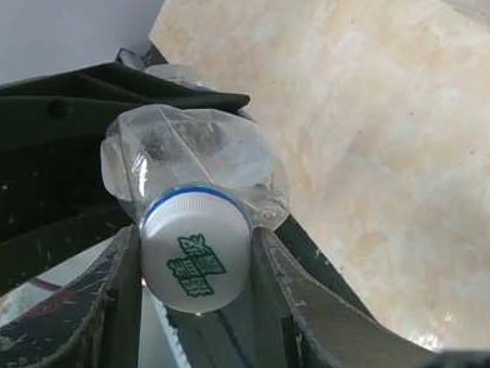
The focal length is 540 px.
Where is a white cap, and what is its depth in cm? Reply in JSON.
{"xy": [194, 224], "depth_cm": 13.5}
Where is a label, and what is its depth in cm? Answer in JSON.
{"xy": [198, 265], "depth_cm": 13.8}
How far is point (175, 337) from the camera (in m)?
0.465
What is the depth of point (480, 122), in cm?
29.1
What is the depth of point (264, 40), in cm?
48.3
